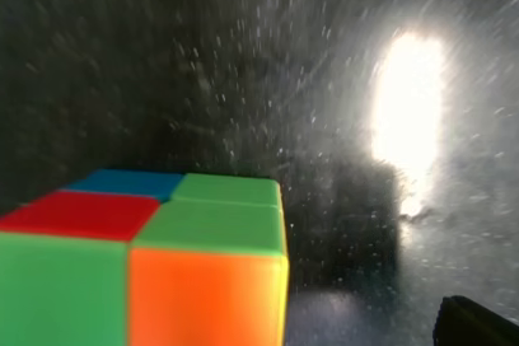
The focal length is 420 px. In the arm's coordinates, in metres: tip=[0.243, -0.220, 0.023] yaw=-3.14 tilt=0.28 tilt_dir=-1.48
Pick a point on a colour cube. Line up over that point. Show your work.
Colour cube: at (141, 291)
Where the gripper would land: (248, 295)
Gap right in the picture ≈ -0.017 m
Gap up in the picture ≈ 0.017 m
Picture right, in the arm's axes = (cos(yaw), sin(yaw)) = (cos(-3.14), sin(-3.14)) = (-1.000, -0.002)
Picture up, in the arm's axes = (-sin(yaw), cos(yaw)) = (0.002, -1.000)
Move = gap right × picture right + gap up × picture up = -0.017 × (-1.000, -0.002) + 0.017 × (0.002, -1.000) = (0.017, -0.017) m
New position = tip + move = (0.243, -0.220) + (0.017, -0.017) = (0.260, -0.237) m
Distance to move = √(0.017² + (-0.017)²) = 0.024 m
Lined up before moving (within 0.02 m)? 0.024 ≥ 0.02, so no
